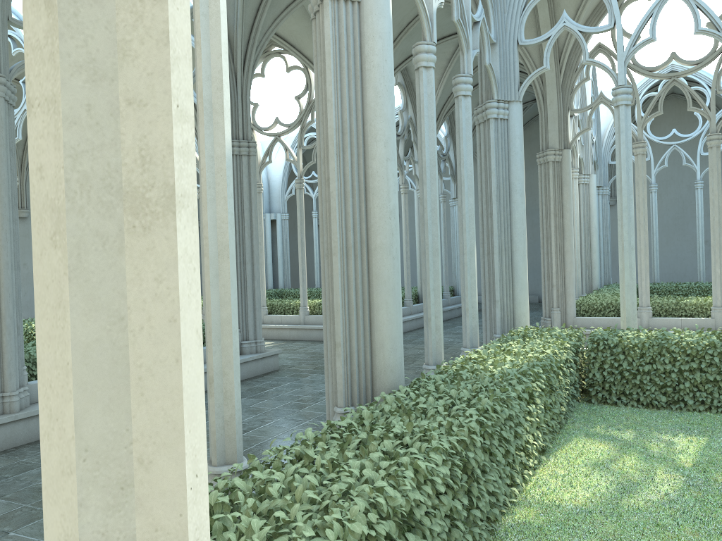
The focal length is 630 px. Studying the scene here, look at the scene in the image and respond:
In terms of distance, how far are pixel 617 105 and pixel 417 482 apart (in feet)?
22.4

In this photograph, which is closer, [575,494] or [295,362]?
[575,494]

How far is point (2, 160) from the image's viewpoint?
6823 mm

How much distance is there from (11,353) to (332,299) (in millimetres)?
4265

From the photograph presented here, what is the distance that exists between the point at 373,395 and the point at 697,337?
434 centimetres

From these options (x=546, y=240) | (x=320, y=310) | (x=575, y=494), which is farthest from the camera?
(x=320, y=310)

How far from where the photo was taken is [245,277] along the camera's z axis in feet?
35.7

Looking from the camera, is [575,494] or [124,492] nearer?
[124,492]

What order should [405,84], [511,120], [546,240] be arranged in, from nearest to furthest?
1. [511,120]
2. [546,240]
3. [405,84]

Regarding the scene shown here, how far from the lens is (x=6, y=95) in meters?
6.96

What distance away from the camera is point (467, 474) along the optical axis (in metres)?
3.87

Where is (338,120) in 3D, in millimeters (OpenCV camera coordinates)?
(-169, -1109, 4607)

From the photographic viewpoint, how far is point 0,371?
6829 millimetres

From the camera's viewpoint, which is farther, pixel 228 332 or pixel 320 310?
pixel 320 310

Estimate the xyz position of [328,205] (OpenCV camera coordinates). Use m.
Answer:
(-0.25, -0.49, 4.71)

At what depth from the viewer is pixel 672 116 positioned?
23320mm

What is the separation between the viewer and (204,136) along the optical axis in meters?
3.33

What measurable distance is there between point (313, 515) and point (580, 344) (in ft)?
19.6

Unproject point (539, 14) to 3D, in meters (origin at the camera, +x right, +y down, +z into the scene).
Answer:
(3.50, -5.02, 12.24)

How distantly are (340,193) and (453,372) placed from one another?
1.77 metres

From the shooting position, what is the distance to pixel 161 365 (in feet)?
2.17

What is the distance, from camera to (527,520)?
167 inches

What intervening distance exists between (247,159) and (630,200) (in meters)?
6.22
